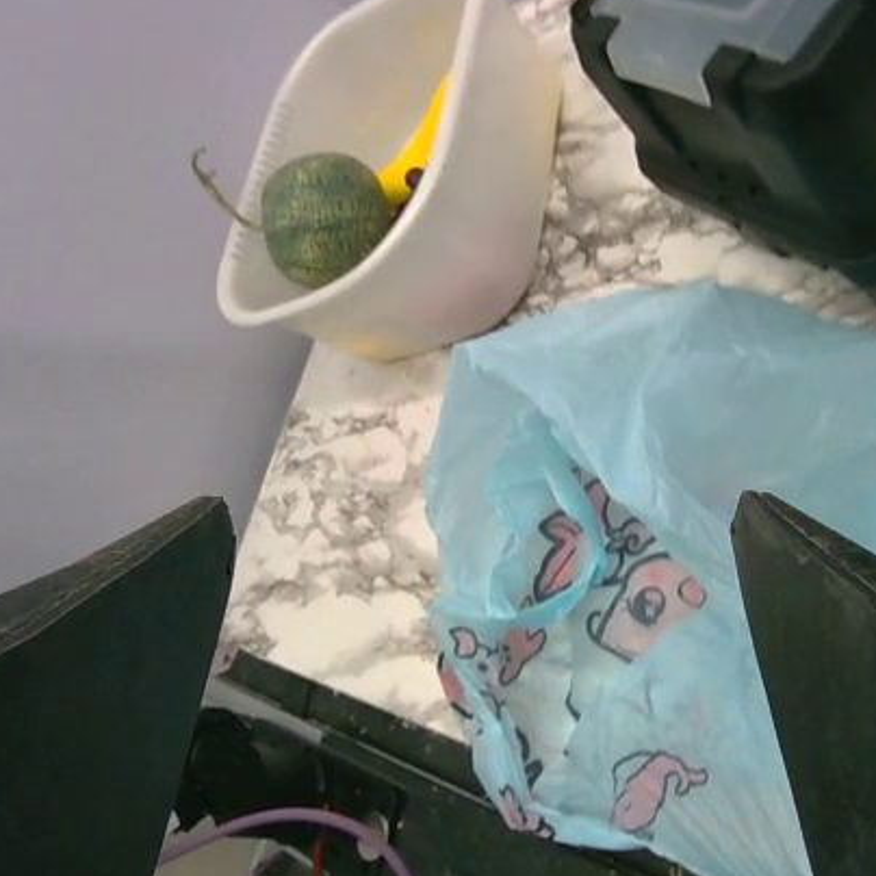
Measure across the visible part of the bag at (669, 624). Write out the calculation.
True size ≈ 28.5 cm
Endpoints: (589, 847), (786, 305)
Apparent size = √((786 - 589)² + (847 - 305)²) = 577 px
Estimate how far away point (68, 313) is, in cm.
78.1
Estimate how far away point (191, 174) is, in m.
0.864
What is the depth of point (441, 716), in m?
0.586
